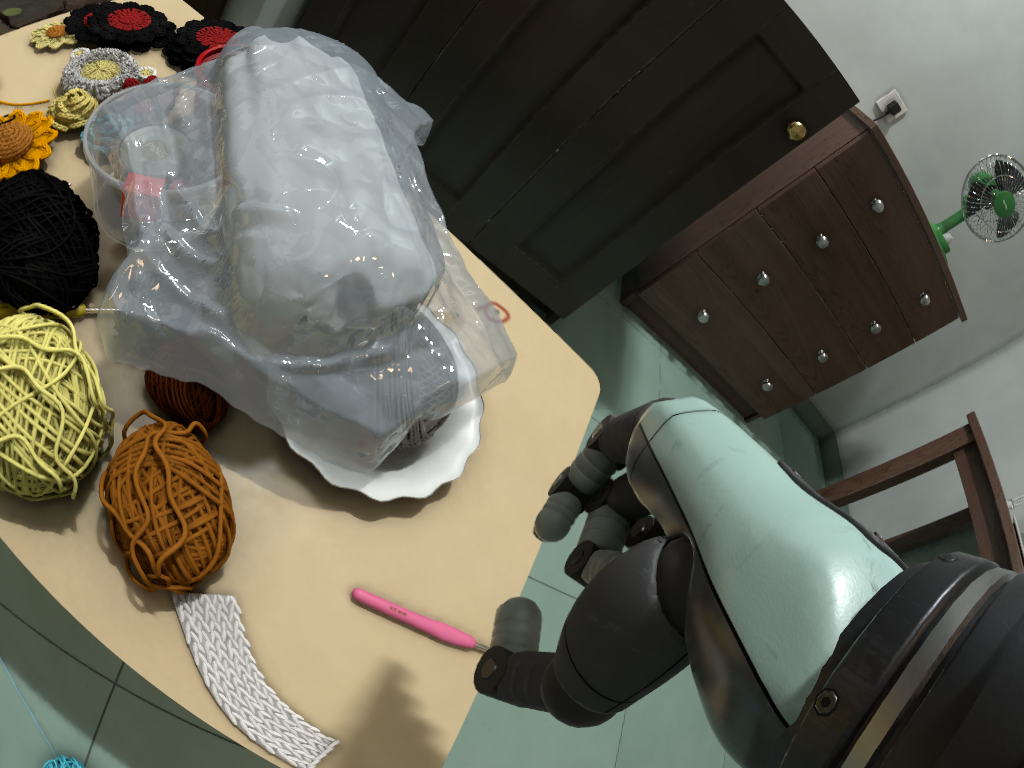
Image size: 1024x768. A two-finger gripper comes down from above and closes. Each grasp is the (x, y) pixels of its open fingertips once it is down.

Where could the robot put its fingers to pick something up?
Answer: [[92, 521], [241, 485]]

